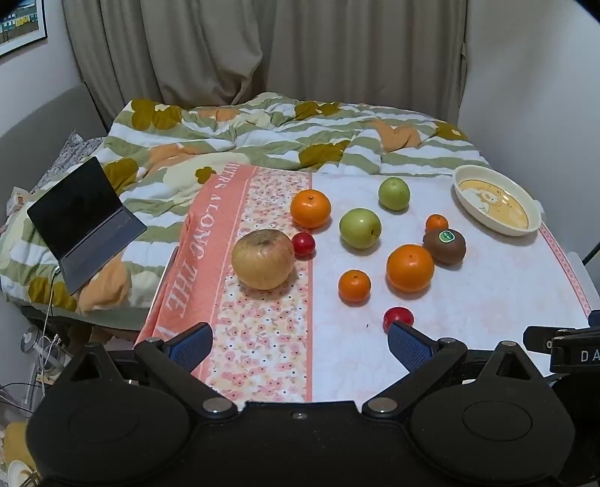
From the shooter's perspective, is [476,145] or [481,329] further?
[476,145]

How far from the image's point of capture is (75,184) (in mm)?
646

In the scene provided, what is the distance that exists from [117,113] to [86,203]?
96.8cm

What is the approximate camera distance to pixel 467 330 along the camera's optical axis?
0.950 ft

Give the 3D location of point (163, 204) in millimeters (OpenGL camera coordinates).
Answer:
(-414, 172, -765)

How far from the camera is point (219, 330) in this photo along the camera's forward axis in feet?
0.989

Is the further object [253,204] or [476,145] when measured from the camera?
[476,145]

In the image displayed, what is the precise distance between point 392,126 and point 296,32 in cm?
71.4

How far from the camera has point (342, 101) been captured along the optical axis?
1.397 m

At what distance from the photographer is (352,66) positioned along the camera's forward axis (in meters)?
1.228

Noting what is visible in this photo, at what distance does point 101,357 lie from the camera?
7.2 centimetres

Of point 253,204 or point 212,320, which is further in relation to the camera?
point 253,204

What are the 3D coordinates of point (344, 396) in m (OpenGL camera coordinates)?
(0.042, -0.132, -0.249)

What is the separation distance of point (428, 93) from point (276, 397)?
1.732 meters

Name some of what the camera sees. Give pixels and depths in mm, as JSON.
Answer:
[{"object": "cream dish", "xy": [496, 199], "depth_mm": 455}, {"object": "open laptop", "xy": [84, 224], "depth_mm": 696}, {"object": "brownish apple", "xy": [263, 259], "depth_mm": 295}, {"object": "kiwi", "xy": [444, 245], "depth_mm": 335}, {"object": "flowered quilt", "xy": [263, 130], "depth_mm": 964}]

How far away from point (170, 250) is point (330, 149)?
59.2 centimetres

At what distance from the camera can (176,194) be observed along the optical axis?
2.559 ft

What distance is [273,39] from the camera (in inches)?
42.51
